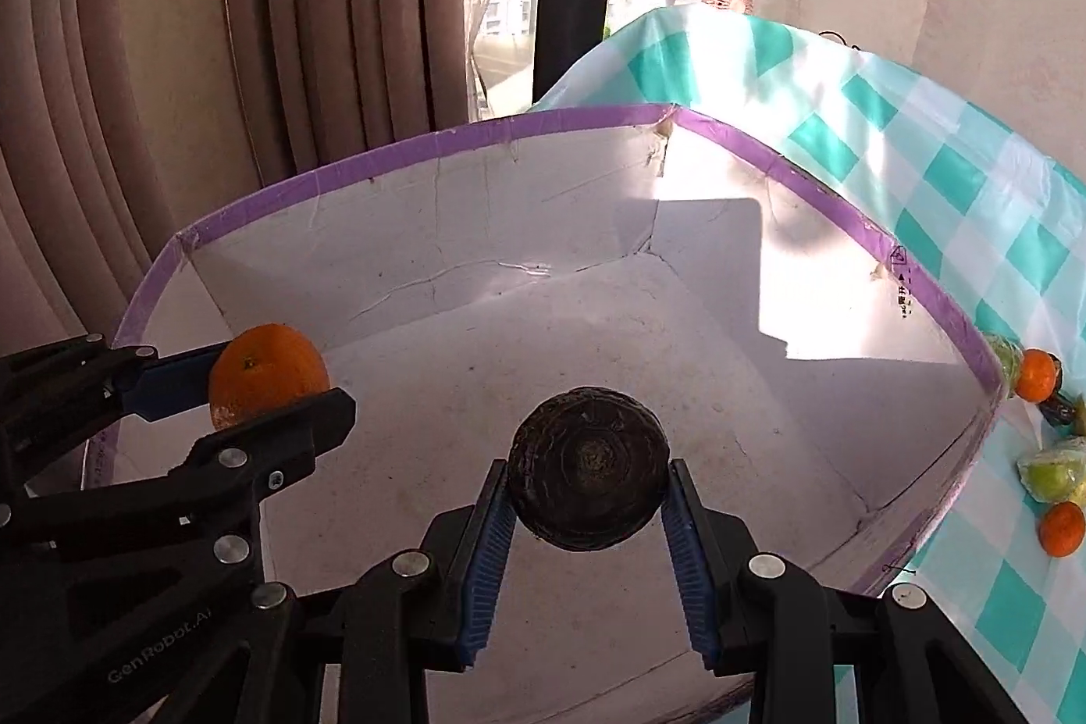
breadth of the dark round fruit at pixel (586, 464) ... 0.04 m
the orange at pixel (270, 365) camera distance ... 0.12 m
